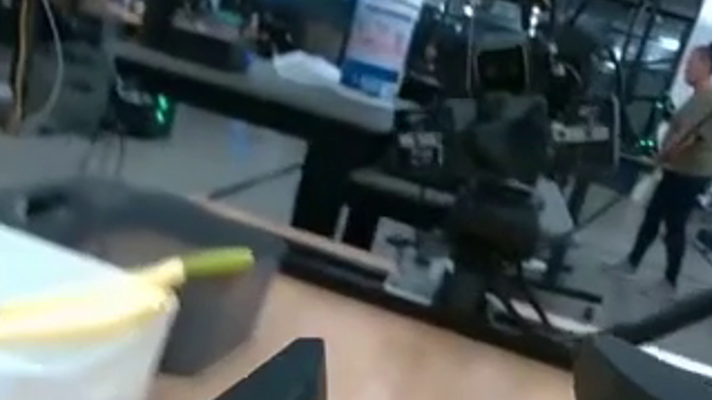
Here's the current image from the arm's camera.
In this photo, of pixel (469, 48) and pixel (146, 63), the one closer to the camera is pixel (469, 48).
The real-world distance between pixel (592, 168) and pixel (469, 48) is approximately 14.2 centimeters.
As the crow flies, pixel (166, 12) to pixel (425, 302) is 65.7 centimeters.
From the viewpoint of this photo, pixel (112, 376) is 37.0 centimeters away.
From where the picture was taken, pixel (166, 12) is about 112.1 centimeters away.
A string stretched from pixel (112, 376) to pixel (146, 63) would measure 83.5 centimeters.
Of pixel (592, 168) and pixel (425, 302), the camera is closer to pixel (592, 168).
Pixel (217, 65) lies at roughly 114.5 centimeters from the camera.
